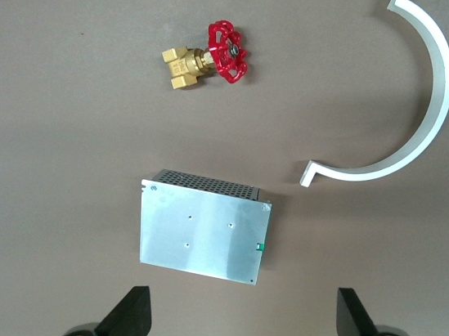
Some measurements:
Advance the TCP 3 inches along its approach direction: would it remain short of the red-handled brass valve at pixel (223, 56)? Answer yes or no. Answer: Yes
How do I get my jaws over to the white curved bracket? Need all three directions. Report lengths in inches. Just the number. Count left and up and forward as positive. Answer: [-4.7, 7.8, 4.2]
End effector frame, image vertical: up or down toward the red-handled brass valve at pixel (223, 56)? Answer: up
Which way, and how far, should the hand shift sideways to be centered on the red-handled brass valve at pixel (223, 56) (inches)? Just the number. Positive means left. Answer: 0.9
